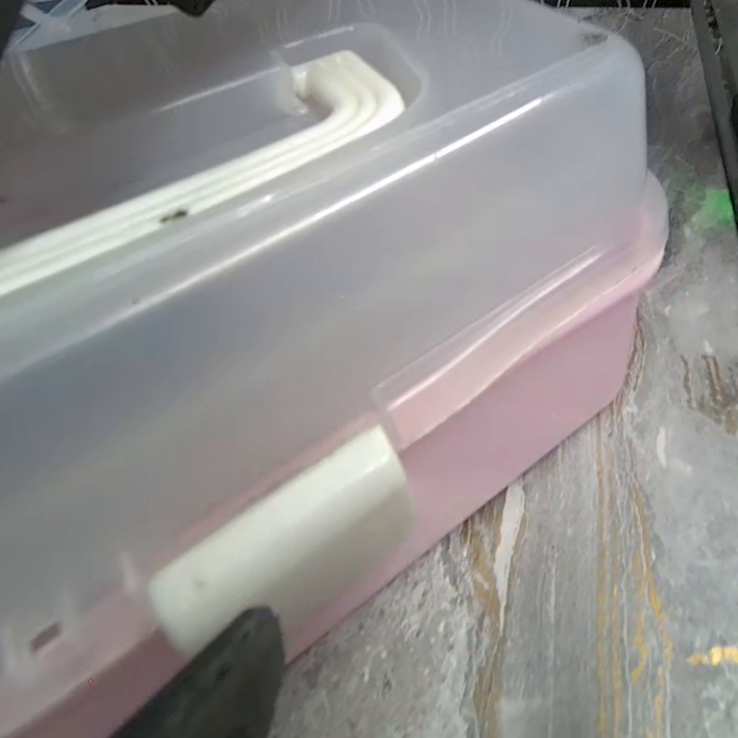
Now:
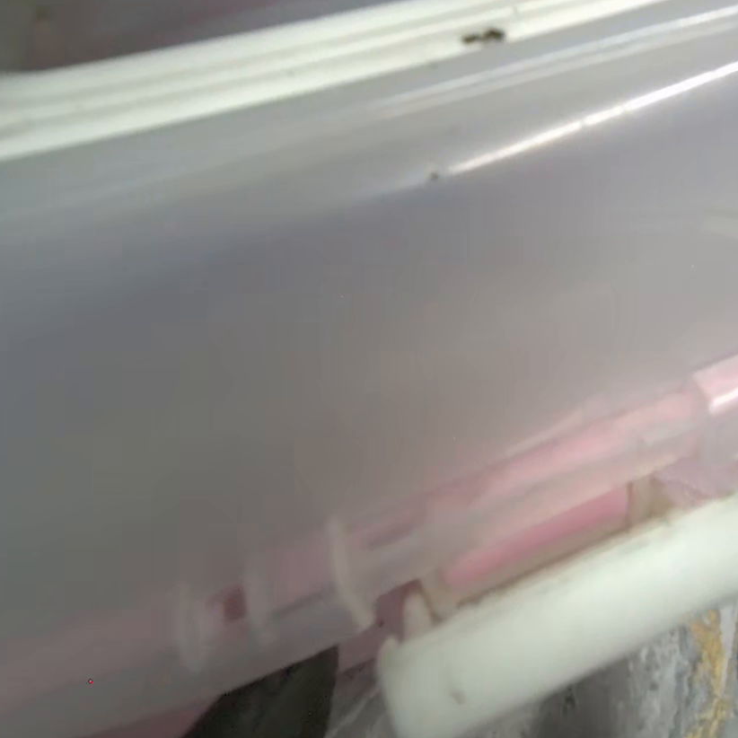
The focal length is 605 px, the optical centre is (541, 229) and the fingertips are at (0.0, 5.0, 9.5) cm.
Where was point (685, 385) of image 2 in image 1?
[370, 399]
